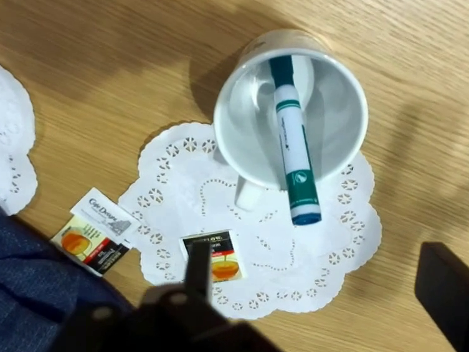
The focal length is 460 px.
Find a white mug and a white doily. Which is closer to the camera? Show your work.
White mug: pixel (326, 84), depth ≈ 32.7 cm
White doily: pixel (296, 258), depth ≈ 45.6 cm
Compare the depths: 32.7 < 45.6
Answer: white mug
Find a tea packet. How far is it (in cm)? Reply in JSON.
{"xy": [227, 255], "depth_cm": 45.5}
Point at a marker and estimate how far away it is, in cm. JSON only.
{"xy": [301, 188], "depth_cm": 28.6}
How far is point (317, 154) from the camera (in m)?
0.32
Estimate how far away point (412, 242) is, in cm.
44.1
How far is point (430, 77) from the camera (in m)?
0.35
